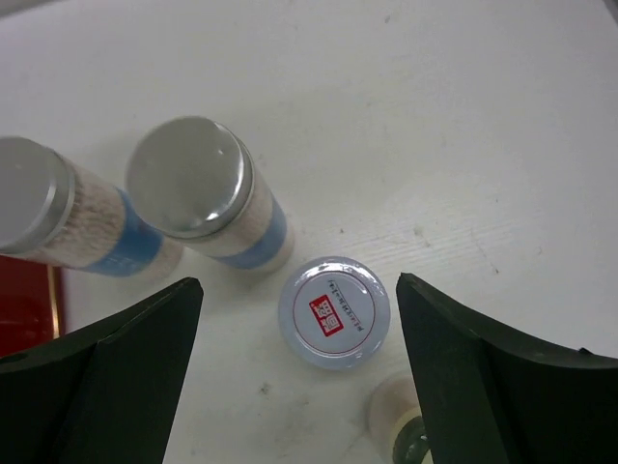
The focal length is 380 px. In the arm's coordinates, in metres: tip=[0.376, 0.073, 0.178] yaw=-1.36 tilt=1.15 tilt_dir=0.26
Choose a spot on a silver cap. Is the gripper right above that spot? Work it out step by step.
Silver cap: pixel (189, 174)
Spot straight below the gripper: (315, 300)
Error right in the image ≈ -0.049 m
Error up in the image ≈ 0.051 m
Image right, in the arm's axes = (cos(yaw), sin(yaw)) = (cos(-1.36), sin(-1.36)) = (0.209, -0.978)
Image up, in the arm's axes = (-sin(yaw), cos(yaw)) = (0.978, 0.209)
Move = error right × image right + error up × image up = -0.049 × (0.209, -0.978) + 0.051 × (0.978, 0.209) = (0.040, 0.059) m
Goal = tip + move = (0.376, 0.073) + (0.040, 0.059) = (0.416, 0.132) m
Distance to move = √(0.040² + 0.059²) = 0.071 m
Lined up (within 0.02 m)? 0.071 ≥ 0.02, so no
